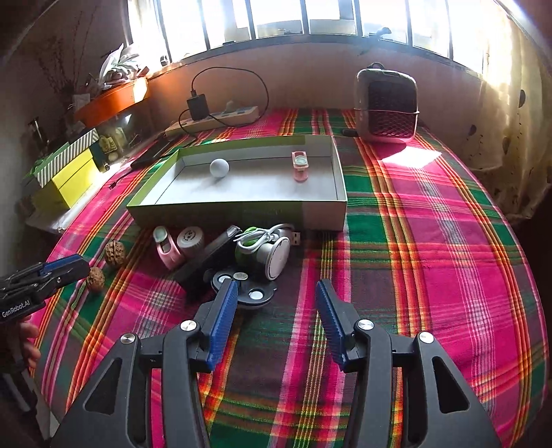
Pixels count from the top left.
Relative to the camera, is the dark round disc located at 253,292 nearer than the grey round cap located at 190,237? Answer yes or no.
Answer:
Yes.
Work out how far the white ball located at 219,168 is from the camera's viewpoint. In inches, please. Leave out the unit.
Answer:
11
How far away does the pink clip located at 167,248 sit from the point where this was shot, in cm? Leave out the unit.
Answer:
18
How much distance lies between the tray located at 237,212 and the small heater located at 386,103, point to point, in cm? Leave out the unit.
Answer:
29
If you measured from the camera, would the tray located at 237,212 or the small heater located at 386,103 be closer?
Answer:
tray
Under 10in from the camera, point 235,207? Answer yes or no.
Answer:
Yes.
